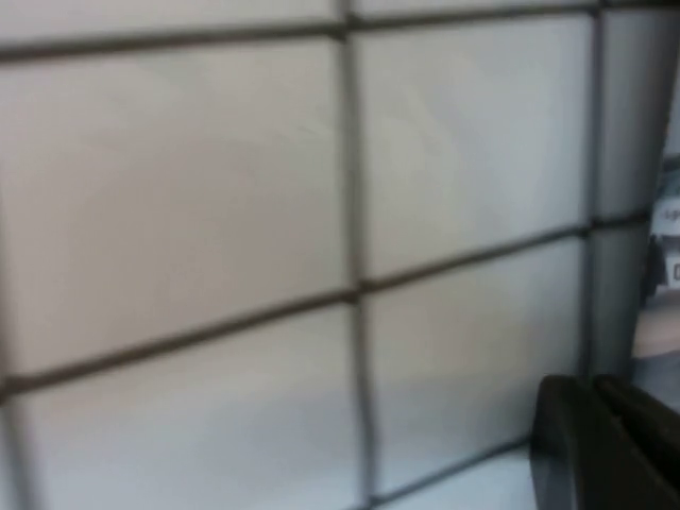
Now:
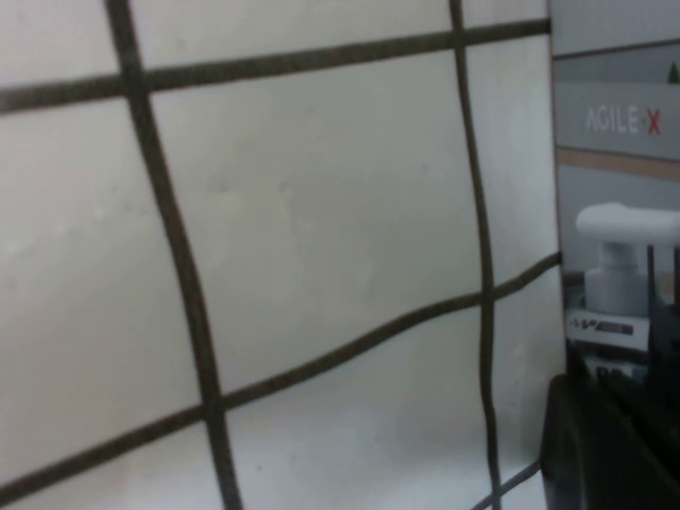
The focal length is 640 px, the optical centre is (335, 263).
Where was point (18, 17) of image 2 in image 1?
out of view
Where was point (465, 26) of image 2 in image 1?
out of view
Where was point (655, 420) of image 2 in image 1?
on the gripper
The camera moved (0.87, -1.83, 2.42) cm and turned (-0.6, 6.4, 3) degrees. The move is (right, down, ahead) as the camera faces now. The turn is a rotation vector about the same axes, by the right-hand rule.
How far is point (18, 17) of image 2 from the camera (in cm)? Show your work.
Same point in image 1: out of view, so can't triangulate
Depth ≈ 7.6 cm
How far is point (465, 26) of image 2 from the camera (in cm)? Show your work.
Same point in image 1: out of view, so can't triangulate
Depth ≈ 14.4 cm
